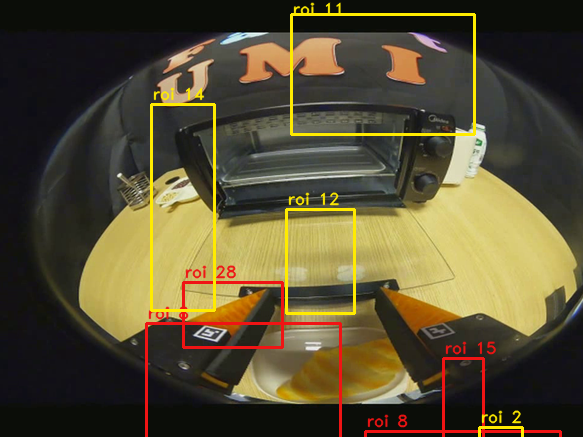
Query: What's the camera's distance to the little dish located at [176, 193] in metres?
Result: 0.444
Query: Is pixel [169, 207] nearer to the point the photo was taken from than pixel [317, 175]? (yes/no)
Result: no
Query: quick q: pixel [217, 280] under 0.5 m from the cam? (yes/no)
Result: yes
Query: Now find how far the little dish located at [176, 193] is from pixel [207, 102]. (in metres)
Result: 0.525
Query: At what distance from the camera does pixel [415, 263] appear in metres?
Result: 0.193
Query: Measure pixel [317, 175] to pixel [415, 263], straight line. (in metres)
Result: 0.180
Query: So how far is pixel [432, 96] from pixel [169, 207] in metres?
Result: 0.995
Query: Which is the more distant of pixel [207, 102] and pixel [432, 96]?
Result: pixel [207, 102]
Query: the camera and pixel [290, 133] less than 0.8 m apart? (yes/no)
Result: yes
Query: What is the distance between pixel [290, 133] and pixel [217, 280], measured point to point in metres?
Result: 0.358
